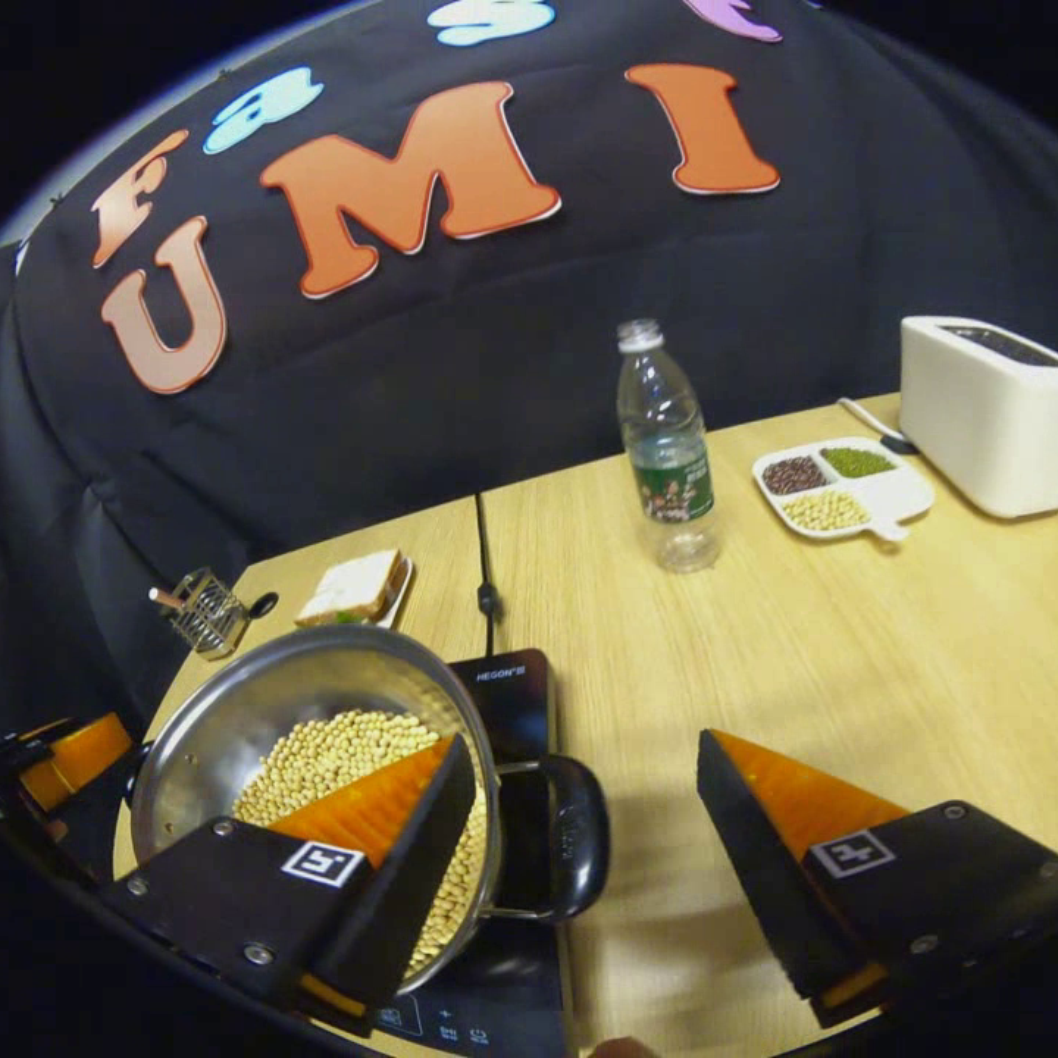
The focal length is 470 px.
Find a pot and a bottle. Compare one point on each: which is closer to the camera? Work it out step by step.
Pot: at (328, 670), depth ≈ 24.4 cm
Bottle: at (661, 416), depth ≈ 30.1 cm
Depths: 24.4 < 30.1
Answer: pot
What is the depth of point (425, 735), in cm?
22.3
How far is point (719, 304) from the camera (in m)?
0.549
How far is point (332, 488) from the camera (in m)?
0.659
